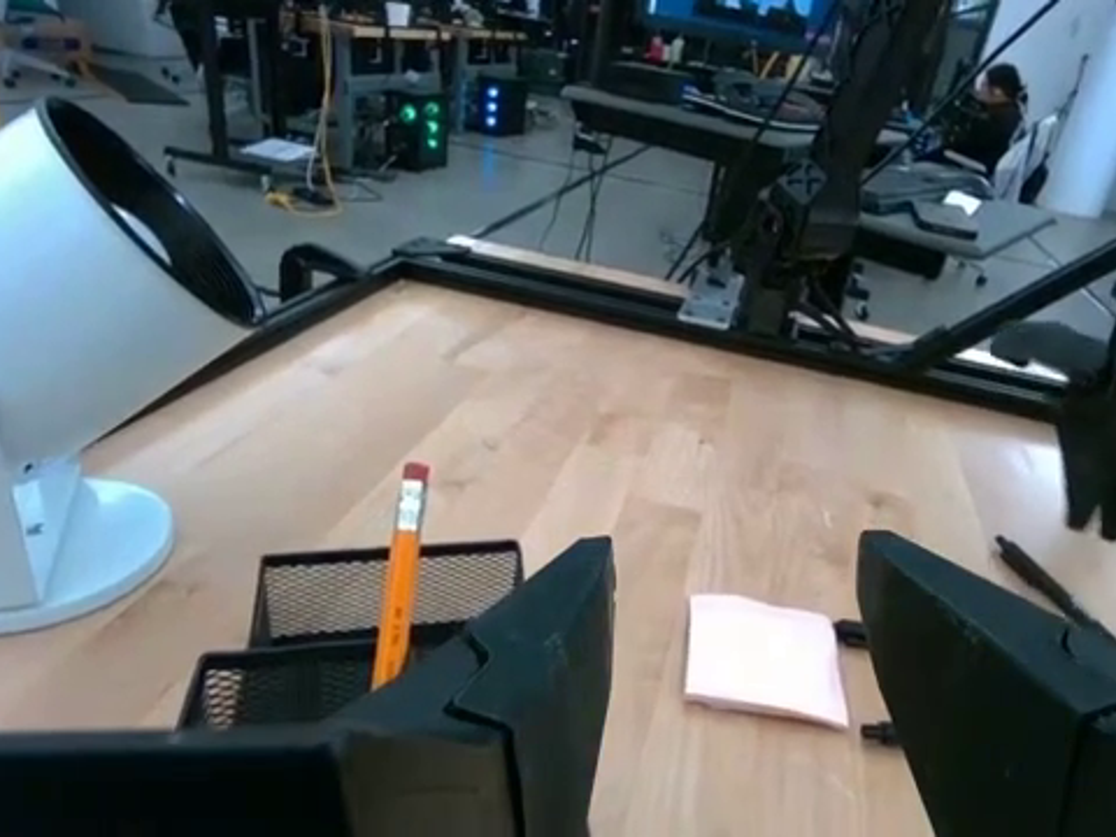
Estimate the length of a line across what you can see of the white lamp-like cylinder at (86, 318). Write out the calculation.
Real size ~ 20.7 cm
Endpoints: (86, 112), (86, 612)
Size in the image = 612 - 112 = 500 px
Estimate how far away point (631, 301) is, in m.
0.778
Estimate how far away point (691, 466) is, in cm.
52.6
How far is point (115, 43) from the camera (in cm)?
473.1
